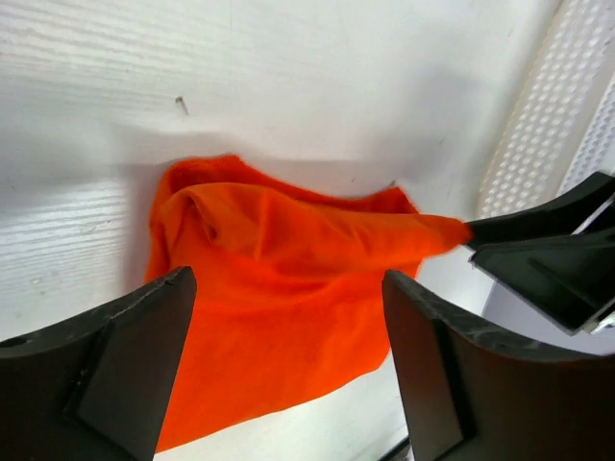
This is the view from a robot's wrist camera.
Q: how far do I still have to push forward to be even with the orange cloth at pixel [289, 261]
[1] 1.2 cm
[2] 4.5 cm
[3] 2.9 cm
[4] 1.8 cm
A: 2
